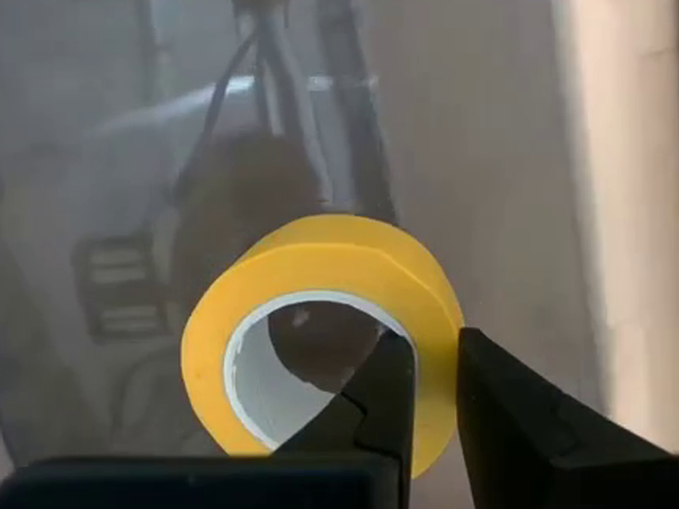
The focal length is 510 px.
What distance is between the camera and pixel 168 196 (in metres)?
0.144

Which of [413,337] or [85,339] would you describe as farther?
[85,339]

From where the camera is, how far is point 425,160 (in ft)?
0.511

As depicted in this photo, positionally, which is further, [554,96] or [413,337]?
[554,96]

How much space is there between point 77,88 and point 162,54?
2.3 centimetres

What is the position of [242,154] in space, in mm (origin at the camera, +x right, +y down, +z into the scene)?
(-27, -28, 146)

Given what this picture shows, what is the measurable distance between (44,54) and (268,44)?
0.056m

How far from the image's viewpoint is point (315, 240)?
9.8 centimetres

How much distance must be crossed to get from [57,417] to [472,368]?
0.120m

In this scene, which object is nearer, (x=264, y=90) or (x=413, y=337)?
(x=413, y=337)

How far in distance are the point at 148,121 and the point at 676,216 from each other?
0.597 ft

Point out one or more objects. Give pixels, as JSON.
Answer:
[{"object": "yellow tape", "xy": [320, 326]}]

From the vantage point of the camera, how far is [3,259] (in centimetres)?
13.8

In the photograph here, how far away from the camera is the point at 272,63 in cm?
14.5

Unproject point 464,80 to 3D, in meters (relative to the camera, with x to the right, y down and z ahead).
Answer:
(0.039, -0.054, 0.156)

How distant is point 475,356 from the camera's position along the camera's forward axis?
0.086m

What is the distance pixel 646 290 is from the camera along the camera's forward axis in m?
0.179

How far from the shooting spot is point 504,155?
0.530ft
